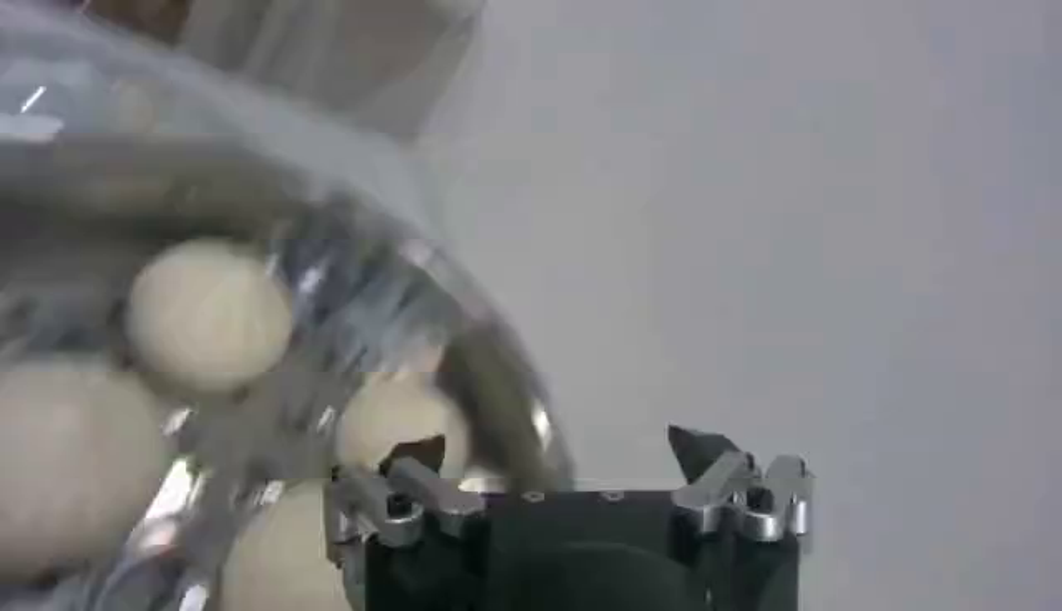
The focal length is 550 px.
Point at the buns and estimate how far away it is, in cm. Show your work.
Location: (209, 312)
Opposite edges: (162, 252), (253, 378)
Apparent span = √((253 − 162)² + (378 − 252)²) = 155 px
Real span ≈ 7.5 cm
Distance from the camera = focal length × real span ÷ apparent span = 550 × 7.5 ÷ 155 = 26.6 cm
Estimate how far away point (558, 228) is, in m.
0.583
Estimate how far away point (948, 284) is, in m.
0.336
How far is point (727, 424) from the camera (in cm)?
42.4
